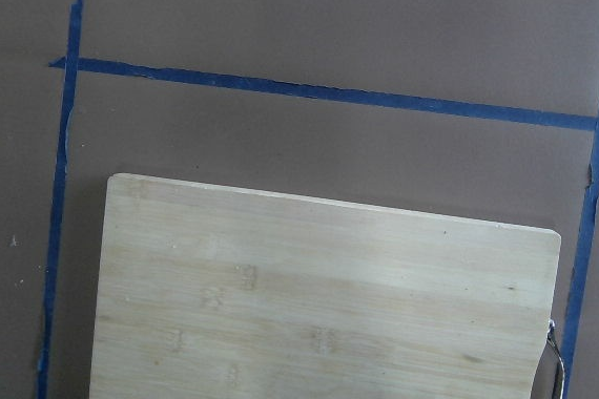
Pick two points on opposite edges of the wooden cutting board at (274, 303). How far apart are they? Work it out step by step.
Actual span ≈ 33.0 cm
Edges: (99, 285), (545, 331)
Span in pixels = √((545 − 99)² + (331 − 285)²) = 448 px
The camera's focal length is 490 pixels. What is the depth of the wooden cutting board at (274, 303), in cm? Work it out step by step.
Depth = focal length × actual span ÷ span in pixels = 490 × 33.0 ÷ 448 = 36.1 cm
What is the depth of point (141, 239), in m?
0.36
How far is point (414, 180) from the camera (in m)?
0.36
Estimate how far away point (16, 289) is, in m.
0.39
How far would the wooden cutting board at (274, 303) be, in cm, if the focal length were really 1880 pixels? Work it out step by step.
Depth = focal length × actual span ÷ span in pixels = 1880 × 33.0 ÷ 448 = 138.5 cm
